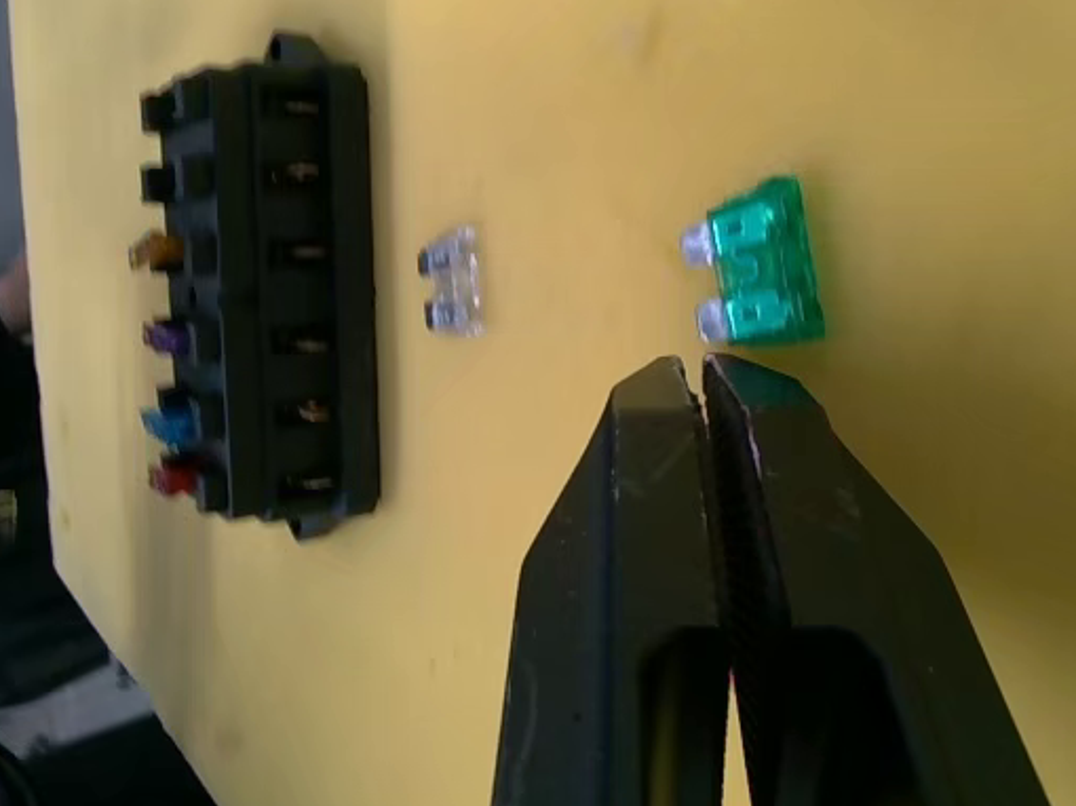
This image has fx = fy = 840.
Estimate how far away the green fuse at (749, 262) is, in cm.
10.1
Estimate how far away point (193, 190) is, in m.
0.16
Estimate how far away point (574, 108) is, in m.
0.12
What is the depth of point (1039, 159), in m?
0.08
